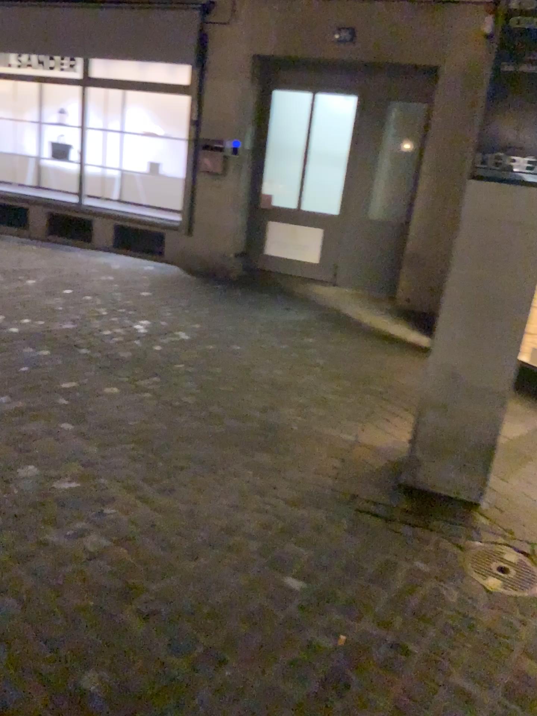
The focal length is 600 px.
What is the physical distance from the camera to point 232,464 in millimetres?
2801

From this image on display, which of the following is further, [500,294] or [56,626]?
[500,294]

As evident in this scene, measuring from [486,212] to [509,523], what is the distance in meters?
1.29

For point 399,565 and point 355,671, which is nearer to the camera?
point 355,671

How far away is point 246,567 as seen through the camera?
6.86 ft

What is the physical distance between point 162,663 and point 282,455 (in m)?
1.34

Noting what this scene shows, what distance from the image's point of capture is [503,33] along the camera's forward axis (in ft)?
7.30

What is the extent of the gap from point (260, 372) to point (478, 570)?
2.17 m

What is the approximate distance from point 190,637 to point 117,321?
347 cm

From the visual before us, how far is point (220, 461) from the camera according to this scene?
2.82 m

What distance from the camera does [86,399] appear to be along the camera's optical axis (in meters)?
3.40

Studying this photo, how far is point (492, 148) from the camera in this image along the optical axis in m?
2.31

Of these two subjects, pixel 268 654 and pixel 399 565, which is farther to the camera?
pixel 399 565

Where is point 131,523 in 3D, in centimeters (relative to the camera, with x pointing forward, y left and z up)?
(230, 52, -66)

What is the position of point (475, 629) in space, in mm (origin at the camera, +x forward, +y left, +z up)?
(1913, -664, -891)

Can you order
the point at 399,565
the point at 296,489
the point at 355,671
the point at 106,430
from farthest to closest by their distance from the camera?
the point at 106,430, the point at 296,489, the point at 399,565, the point at 355,671

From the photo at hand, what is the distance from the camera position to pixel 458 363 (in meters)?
2.54

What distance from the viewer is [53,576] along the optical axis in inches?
78.3

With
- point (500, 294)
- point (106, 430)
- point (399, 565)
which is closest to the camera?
point (399, 565)

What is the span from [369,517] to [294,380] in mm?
1619

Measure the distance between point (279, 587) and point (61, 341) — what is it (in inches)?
114

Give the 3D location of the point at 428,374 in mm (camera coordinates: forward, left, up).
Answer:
(2594, -695, -107)

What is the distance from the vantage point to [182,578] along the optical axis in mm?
2018
